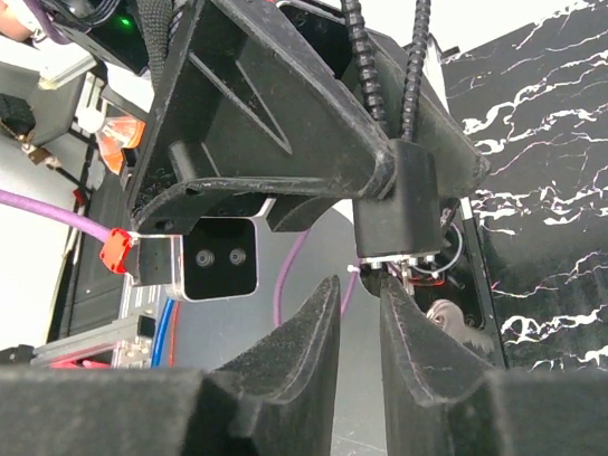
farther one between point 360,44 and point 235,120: point 235,120
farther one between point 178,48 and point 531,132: point 531,132
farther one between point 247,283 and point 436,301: point 436,301
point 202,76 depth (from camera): 6 inches
